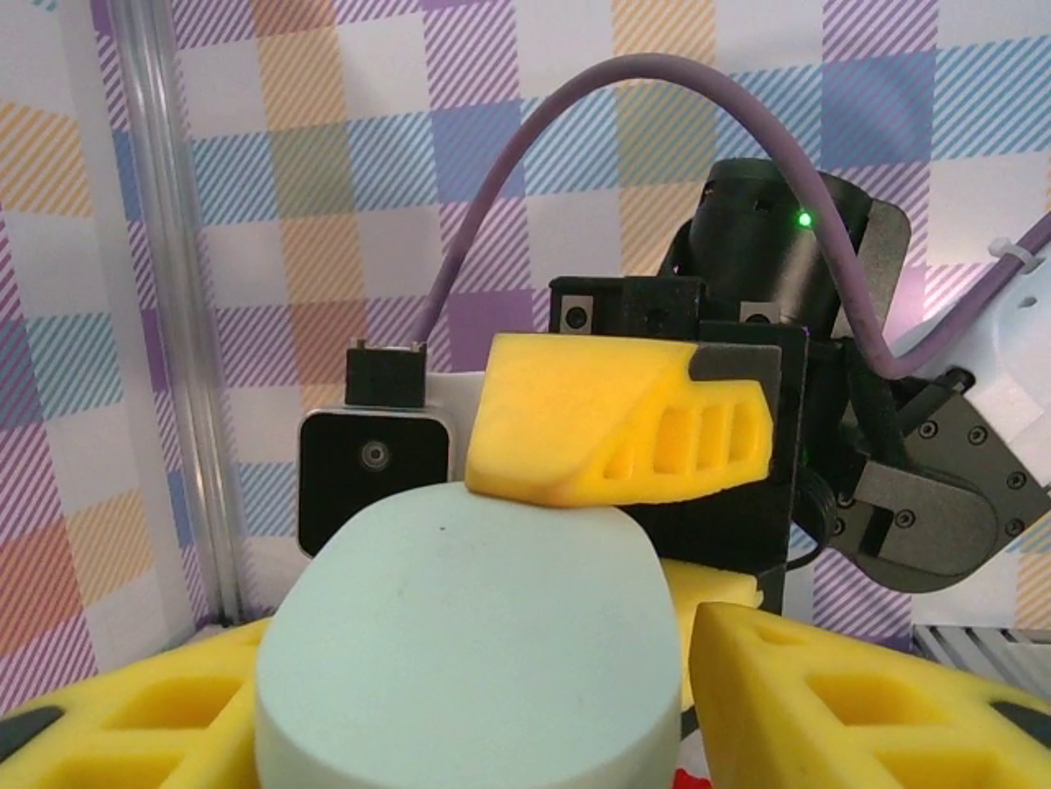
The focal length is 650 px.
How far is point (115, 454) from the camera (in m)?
0.63
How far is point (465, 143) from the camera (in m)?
0.62
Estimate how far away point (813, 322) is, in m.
0.21
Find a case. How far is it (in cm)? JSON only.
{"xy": [477, 658], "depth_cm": 5.6}
